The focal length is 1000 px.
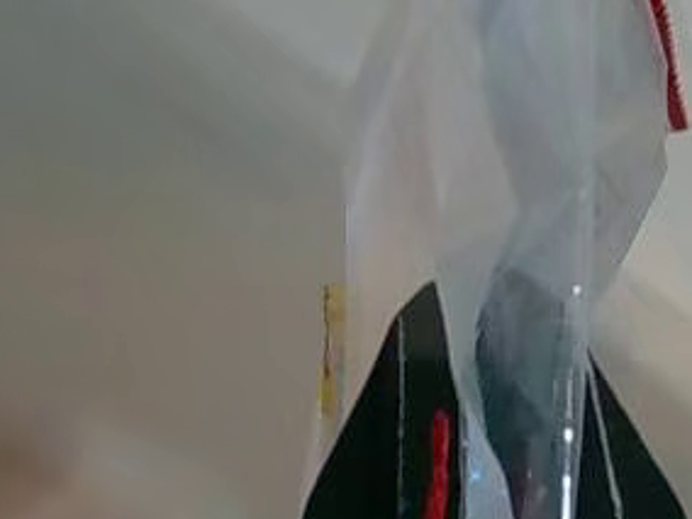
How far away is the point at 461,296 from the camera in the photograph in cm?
8.3

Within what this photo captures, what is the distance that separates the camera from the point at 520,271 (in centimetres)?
8.4

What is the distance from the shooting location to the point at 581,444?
7.5 cm

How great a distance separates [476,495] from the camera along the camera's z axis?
0.075 metres

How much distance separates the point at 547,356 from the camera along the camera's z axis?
79mm
